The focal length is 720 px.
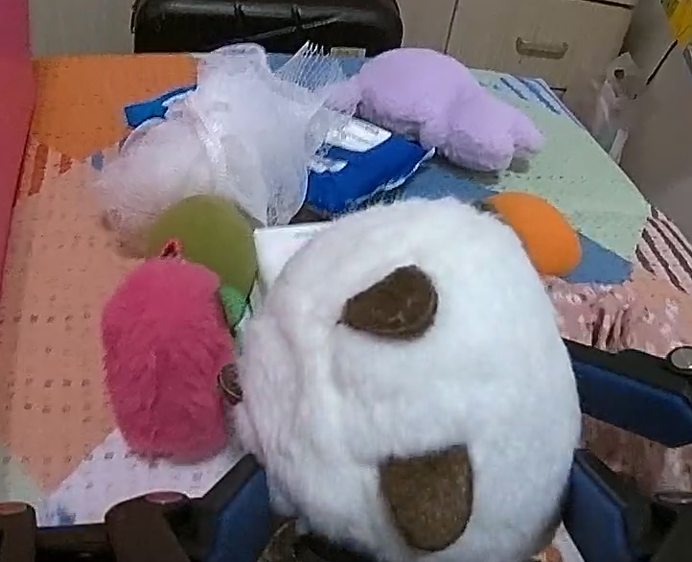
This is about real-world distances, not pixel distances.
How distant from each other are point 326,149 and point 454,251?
0.632 ft

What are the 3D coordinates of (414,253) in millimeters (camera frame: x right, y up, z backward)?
(12, 5, -130)

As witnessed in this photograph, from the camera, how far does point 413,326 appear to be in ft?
0.41

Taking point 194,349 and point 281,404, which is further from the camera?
point 194,349

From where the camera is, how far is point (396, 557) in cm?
12.2

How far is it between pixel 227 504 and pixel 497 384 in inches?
2.03

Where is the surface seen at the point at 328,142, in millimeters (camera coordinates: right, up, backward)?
(-8, 62, -320)

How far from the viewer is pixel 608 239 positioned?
33.0 centimetres

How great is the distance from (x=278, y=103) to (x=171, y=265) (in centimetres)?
10.4

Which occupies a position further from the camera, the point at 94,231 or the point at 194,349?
the point at 94,231

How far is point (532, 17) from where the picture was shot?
115.0cm

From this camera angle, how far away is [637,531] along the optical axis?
9.9 cm

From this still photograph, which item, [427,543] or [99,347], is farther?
[99,347]

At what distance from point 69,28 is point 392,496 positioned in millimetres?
1083

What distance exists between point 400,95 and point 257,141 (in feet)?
0.37

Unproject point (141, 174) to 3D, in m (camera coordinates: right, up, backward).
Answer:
(-0.074, 0.039, -0.250)

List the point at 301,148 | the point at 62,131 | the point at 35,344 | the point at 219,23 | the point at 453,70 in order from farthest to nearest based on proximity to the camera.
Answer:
the point at 219,23 → the point at 453,70 → the point at 62,131 → the point at 301,148 → the point at 35,344

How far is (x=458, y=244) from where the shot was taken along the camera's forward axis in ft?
0.43

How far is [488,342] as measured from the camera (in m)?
0.12

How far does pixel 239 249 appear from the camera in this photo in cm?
24.4

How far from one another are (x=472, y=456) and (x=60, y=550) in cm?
7.1

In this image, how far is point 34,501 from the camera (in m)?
0.19

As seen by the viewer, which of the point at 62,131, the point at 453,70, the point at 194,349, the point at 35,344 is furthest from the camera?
the point at 453,70
